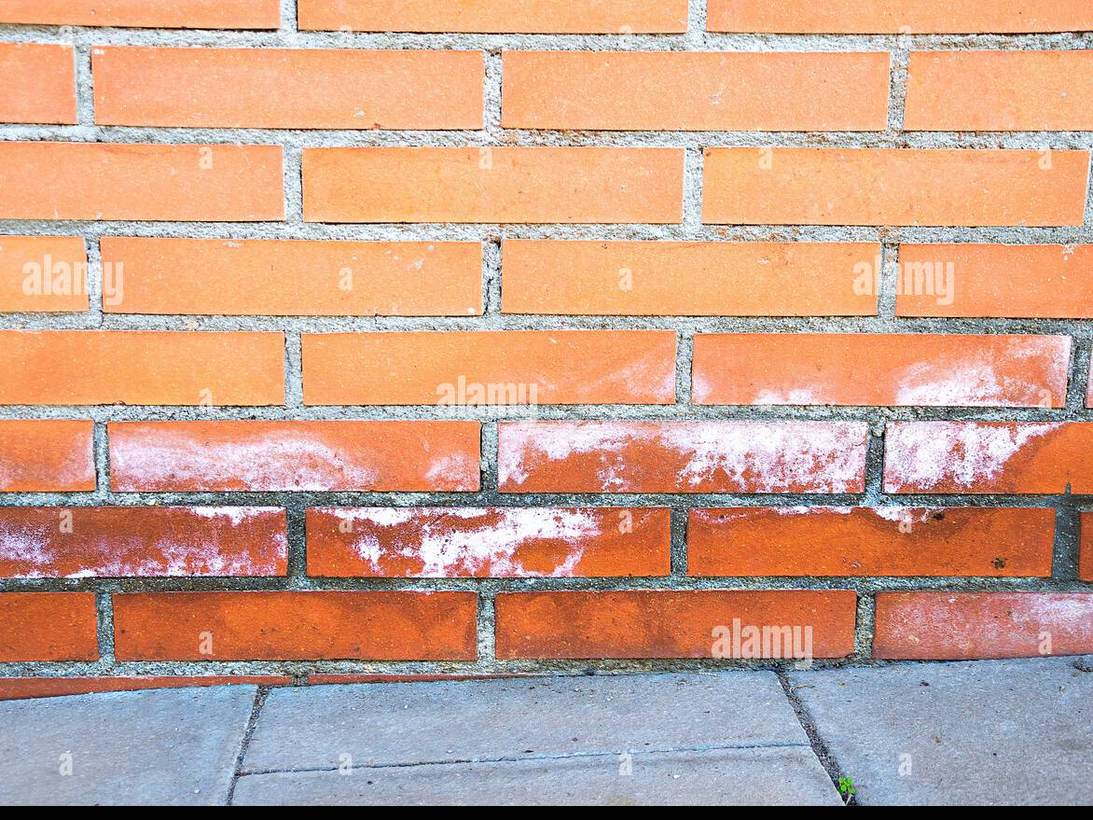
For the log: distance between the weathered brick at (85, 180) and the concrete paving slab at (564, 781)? About 0.465 m
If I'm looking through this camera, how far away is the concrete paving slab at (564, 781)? About 0.645 m
